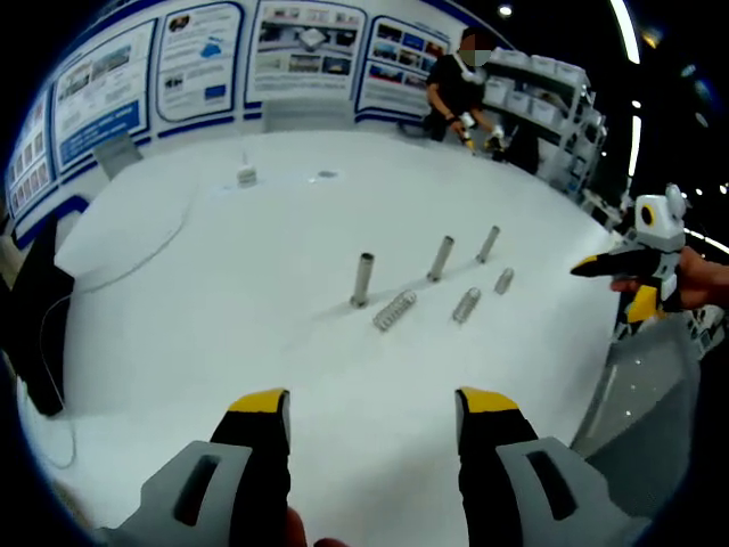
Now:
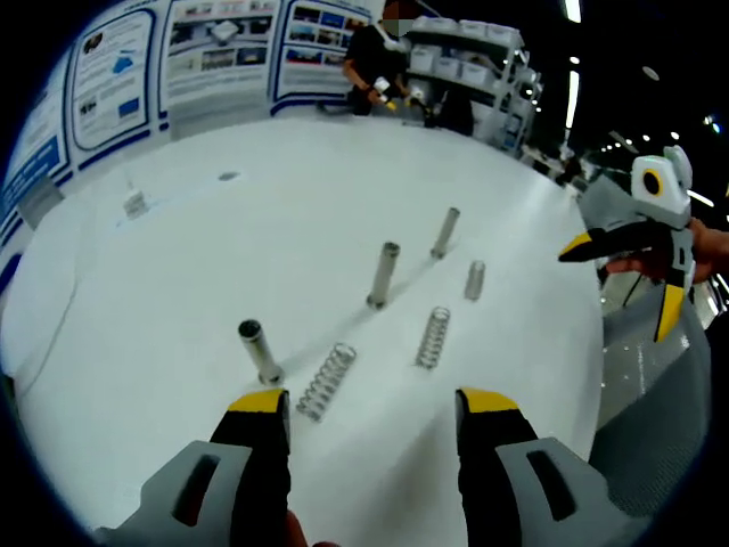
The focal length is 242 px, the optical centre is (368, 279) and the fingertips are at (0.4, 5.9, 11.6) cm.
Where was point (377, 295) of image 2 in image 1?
[434, 273]
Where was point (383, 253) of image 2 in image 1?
[445, 242]
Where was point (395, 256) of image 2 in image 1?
[451, 246]
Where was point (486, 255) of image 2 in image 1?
[517, 268]
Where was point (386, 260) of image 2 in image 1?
[444, 248]
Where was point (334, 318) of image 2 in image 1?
[399, 281]
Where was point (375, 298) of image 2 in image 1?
[433, 274]
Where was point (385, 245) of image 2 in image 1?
[445, 237]
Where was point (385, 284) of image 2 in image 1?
[442, 263]
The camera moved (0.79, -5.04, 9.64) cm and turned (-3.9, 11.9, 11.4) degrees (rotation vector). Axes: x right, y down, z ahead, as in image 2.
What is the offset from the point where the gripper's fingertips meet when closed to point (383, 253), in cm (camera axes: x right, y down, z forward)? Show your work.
In image 1: (445, 242)
Lens distortion: too large to triangulate
Depth by eye ≈ 16.0 cm
Right of the camera = (x - centre x) · depth / focal length = (383 - 368) · 16.0 / 242 = 1.0 cm
Down from the camera = (y - centre y) · depth / focal length = (253 - 279) · 16.0 / 242 = -1.7 cm
From the fingertips = (right, down, depth) - fingertips = (1.0, -1.7, 16.0) - (0.4, 5.9, 11.6) = (0.6, -7.6, 4.4) cm
Between the fingers? no
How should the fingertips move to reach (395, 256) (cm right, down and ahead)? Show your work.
In image 1: (451, 246)
Lens distortion: too large to triangulate
Depth by eye ≈ 16.0 cm
Right of the camera = (x - centre x) · depth / focal length = (395 - 368) · 16.0 / 242 = 1.8 cm
Down from the camera = (y - centre y) · depth / focal length = (256 - 279) · 16.0 / 242 = -1.5 cm
From the fingertips = (right, down, depth) - fingertips = (1.8, -1.5, 16.0) - (0.4, 5.9, 11.6) = (1.4, -7.4, 4.4) cm
Between the fingers? no
